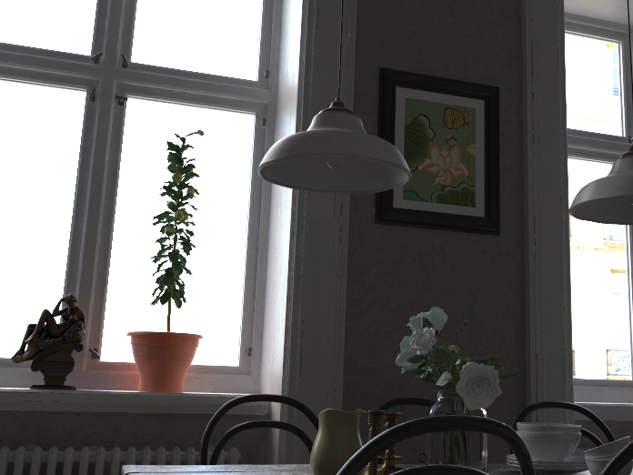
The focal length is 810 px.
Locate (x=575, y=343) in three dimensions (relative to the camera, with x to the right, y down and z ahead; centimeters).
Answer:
(248, 102, 764)

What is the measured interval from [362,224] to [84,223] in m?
1.04

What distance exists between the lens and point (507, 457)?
2247 millimetres

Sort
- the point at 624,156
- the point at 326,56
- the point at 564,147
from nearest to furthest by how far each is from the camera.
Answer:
the point at 624,156 → the point at 326,56 → the point at 564,147

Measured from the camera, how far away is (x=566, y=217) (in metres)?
3.21

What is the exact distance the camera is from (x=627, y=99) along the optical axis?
390 cm

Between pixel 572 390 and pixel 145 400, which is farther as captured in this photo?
pixel 572 390

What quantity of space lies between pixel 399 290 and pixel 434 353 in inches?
47.6

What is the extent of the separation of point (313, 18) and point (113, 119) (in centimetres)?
88

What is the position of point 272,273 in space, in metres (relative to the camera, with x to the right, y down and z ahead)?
(-0.17, 0.14, 3.12)

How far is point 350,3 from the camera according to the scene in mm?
3079

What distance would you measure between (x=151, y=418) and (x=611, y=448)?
1586 mm

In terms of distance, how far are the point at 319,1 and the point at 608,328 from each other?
5805mm

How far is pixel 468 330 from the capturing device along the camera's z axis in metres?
3.03

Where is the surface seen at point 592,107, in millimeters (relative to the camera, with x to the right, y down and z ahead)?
(2861, -1342, 8135)

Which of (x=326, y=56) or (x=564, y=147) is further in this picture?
(x=564, y=147)

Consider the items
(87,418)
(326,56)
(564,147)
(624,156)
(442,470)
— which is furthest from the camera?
(564,147)

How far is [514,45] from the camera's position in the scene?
10.8 feet

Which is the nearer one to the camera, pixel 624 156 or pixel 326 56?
pixel 624 156

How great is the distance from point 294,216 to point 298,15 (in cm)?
81

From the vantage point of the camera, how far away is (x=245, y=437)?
297 cm

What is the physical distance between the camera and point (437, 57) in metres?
3.18

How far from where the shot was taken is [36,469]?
105 inches
